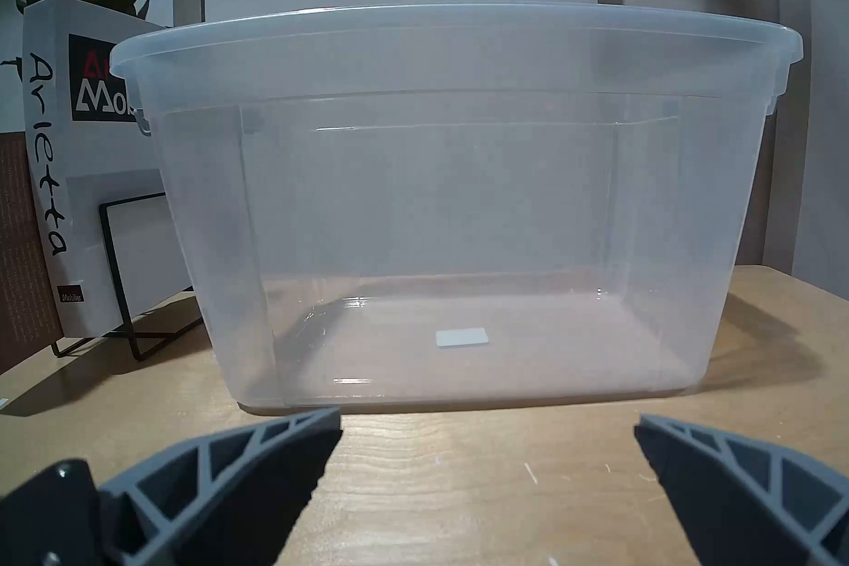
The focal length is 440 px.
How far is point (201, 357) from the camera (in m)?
0.37
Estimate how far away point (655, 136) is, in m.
0.23
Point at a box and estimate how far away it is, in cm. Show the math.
Location: (447, 219)
Edge pixels: (453, 3), (475, 407)
Size in pixels = √((475 - 453)² + (407 - 3)²) = 405 px
Real size ≈ 23.0 cm
Depth = focal length · real size / size in pixels = 440 · 23.0 / 405 = 25.0 cm
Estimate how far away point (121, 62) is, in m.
0.19
